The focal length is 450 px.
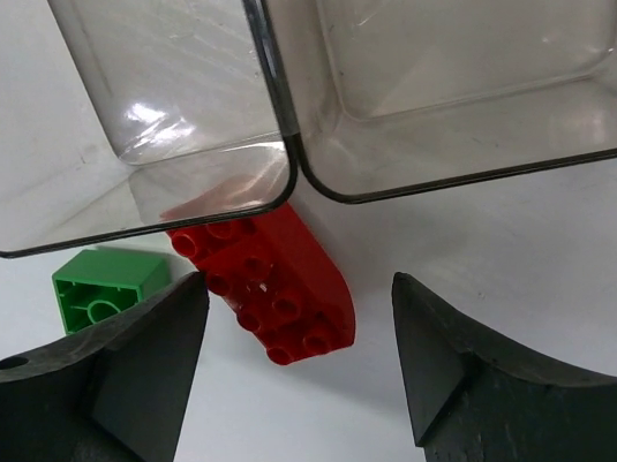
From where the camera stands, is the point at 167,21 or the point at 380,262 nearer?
the point at 167,21

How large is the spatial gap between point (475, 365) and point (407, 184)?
0.033 meters

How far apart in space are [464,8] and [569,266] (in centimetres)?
8.8

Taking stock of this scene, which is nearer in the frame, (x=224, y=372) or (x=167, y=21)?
(x=167, y=21)

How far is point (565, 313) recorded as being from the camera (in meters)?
0.154

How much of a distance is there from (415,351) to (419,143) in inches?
2.43

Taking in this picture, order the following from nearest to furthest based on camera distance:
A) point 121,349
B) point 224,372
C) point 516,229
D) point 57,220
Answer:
point 121,349
point 516,229
point 57,220
point 224,372

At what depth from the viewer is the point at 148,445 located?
0.099 metres

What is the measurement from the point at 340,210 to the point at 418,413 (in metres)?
0.067

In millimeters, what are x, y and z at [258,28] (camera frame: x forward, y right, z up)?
(71, -8, 32)

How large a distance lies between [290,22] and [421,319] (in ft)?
0.283

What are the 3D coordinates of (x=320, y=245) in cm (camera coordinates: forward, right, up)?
(15.3, 0.4, -0.5)

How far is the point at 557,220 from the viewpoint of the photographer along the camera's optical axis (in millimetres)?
140

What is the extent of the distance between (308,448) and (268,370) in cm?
4.8

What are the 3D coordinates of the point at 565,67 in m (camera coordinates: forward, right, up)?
(0.120, 0.070, 0.044)

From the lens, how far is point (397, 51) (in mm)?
125

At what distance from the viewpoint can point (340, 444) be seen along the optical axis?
19.9cm

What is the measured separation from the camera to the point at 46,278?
18.1cm

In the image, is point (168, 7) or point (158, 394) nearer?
point (158, 394)

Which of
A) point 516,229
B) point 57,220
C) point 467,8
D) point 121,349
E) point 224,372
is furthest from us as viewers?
point 224,372

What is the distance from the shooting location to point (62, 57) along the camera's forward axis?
0.139 metres

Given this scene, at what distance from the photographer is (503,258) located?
14.8 cm

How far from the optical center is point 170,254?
16.6 cm
